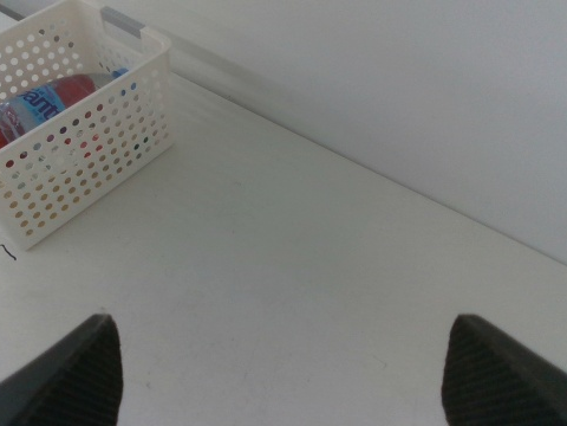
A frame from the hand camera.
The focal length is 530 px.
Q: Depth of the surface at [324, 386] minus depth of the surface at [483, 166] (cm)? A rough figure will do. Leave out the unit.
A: -8
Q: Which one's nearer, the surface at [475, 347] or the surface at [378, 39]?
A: surface at [475, 347]
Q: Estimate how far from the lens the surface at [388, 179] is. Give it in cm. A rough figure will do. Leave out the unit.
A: 66
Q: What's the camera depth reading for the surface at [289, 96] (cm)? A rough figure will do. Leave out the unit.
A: 69
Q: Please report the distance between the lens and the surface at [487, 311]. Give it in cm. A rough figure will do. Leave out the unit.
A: 55
